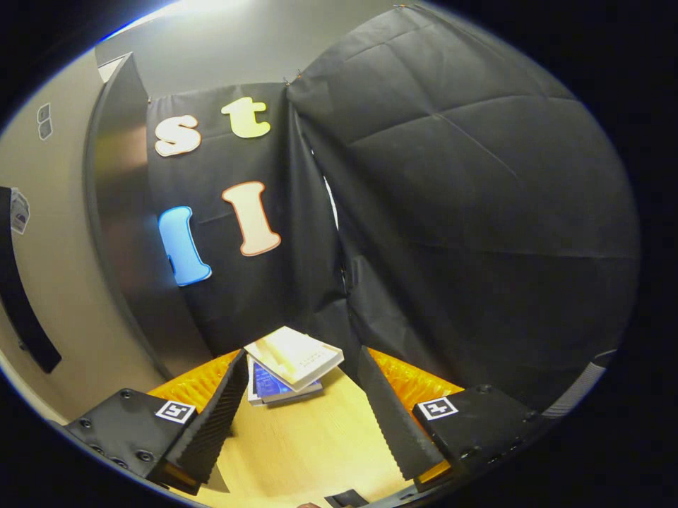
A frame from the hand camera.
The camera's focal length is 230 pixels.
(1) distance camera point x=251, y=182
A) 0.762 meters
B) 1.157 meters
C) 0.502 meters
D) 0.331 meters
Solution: A) 0.762 meters
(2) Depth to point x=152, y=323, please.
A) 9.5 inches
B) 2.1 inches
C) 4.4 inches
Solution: A) 9.5 inches
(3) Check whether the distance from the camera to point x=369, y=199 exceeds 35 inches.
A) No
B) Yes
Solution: A) No
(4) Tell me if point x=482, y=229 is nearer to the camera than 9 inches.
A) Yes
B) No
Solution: B) No
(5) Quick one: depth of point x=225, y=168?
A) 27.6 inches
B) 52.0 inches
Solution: A) 27.6 inches
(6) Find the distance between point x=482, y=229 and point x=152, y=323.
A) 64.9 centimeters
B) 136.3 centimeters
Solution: A) 64.9 centimeters
